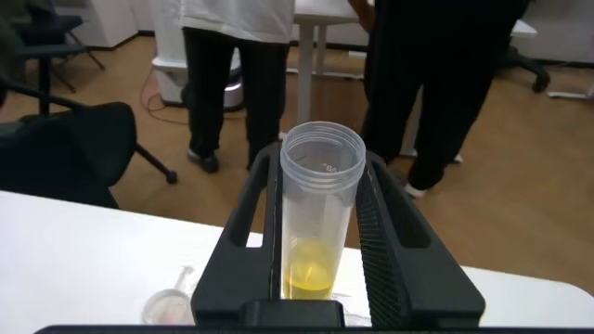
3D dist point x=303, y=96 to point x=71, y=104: 0.99 meters
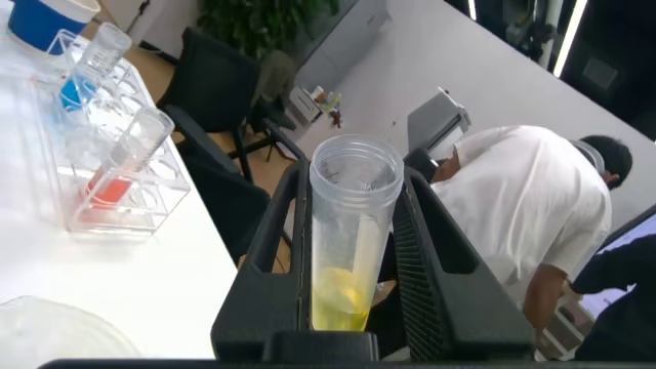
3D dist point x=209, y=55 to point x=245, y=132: 2.15 meters
